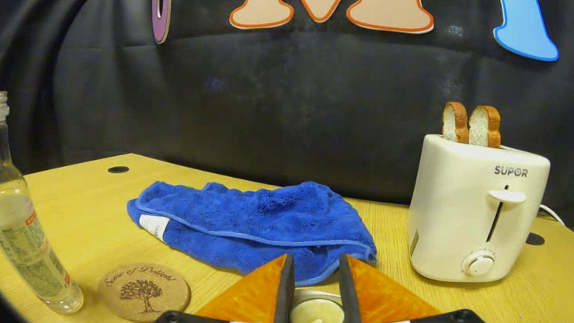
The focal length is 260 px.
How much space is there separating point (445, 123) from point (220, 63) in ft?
1.439

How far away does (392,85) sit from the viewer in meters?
0.370

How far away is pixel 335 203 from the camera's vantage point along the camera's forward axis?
0.348m

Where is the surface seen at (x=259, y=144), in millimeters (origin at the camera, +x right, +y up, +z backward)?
(-58, 40, -507)

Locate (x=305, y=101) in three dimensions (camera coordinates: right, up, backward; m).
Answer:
(0.032, 0.124, -0.435)

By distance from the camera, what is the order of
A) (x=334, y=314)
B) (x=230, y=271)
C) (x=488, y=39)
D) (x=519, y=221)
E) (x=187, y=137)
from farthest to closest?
1. (x=187, y=137)
2. (x=488, y=39)
3. (x=230, y=271)
4. (x=519, y=221)
5. (x=334, y=314)

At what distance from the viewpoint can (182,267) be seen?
23.6 cm

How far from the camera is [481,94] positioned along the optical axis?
1.019 ft

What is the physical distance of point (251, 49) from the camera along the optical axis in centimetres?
43.0

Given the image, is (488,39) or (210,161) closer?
(488,39)

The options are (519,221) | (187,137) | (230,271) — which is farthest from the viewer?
(187,137)

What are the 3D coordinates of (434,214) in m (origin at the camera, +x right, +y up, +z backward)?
(0.144, -0.062, -0.207)

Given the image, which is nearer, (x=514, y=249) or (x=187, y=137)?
(x=514, y=249)

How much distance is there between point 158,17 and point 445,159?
0.695 meters

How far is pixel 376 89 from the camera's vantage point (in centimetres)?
38.2

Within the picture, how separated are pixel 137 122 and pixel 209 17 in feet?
1.311

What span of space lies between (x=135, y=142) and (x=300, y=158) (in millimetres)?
535

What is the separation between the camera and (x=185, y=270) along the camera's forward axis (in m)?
0.231

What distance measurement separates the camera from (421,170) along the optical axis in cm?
32.5

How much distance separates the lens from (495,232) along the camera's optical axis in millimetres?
161

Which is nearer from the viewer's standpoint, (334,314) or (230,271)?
(334,314)

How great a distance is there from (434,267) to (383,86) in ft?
1.067

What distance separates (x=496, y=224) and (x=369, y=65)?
33.6 cm
